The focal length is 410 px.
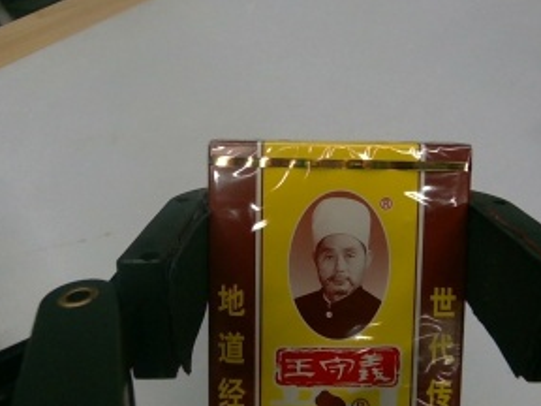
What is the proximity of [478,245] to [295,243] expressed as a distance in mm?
38

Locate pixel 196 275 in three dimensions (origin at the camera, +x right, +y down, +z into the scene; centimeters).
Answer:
(-1.4, 1.4, 8.2)

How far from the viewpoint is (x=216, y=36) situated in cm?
31.3

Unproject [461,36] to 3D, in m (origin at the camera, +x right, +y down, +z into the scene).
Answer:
(0.145, -0.126, 0.297)

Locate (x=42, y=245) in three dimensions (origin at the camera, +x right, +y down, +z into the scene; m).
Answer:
(-0.121, 0.022, 0.225)

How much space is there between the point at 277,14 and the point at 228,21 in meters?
0.040

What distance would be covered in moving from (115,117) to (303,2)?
17.9 centimetres

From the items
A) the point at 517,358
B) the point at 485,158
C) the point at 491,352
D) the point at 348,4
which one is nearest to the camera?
the point at 517,358

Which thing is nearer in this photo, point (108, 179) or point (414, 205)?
point (414, 205)

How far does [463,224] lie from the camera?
0.282 feet

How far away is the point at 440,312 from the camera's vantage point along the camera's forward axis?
3.42 inches

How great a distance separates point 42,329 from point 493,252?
7.9 centimetres

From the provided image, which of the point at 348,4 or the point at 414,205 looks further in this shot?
the point at 348,4

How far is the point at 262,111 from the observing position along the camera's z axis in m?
0.267

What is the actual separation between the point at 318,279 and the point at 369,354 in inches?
0.78

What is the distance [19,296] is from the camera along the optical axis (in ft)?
0.690

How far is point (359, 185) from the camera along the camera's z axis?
0.283ft

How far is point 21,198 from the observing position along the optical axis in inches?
9.54

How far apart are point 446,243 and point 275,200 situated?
1.50 inches

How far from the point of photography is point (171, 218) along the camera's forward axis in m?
0.083

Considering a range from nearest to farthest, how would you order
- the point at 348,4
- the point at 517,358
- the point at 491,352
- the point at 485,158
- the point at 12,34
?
1. the point at 517,358
2. the point at 491,352
3. the point at 485,158
4. the point at 348,4
5. the point at 12,34

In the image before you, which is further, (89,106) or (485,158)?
(89,106)

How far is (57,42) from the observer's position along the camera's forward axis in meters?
0.320
